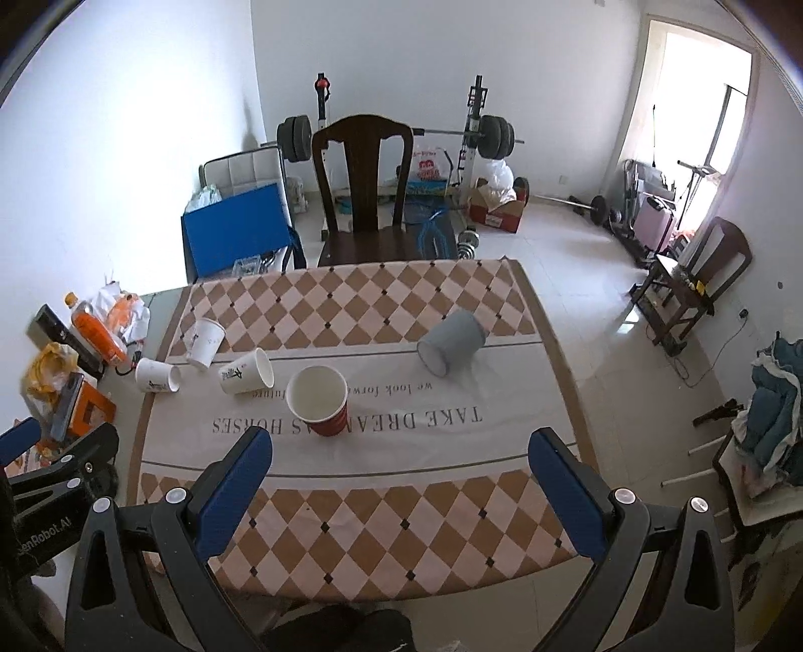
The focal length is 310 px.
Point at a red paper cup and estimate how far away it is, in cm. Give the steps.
Position in the image: (316, 394)
Endpoints: (286, 400), (346, 400)
Size in the image = 346 − 286 = 60 px
Actual size ≈ 8.7 cm
Distance from the camera = focal length × actual size ÷ size in the image = 310 × 8.7 ÷ 60 = 45.0 cm
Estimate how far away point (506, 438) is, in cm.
49.1
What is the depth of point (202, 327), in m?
0.534
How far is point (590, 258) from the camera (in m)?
2.018
